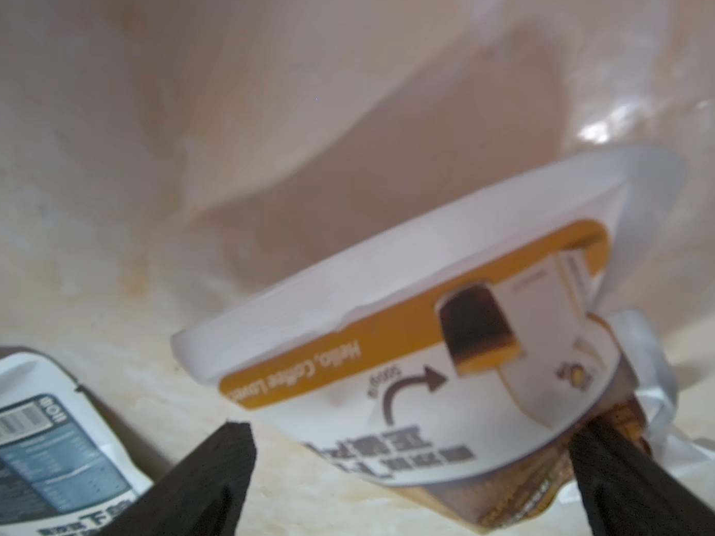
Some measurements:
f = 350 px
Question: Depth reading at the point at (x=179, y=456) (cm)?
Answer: 18.7 centimetres.

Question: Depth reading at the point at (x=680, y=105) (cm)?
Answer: 5.2 centimetres.

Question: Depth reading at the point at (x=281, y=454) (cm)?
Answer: 16.9 centimetres.

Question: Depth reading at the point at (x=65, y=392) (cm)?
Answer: 15.3 centimetres.

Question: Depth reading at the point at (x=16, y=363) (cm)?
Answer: 14.8 centimetres.

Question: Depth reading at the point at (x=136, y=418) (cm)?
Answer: 17.0 centimetres.

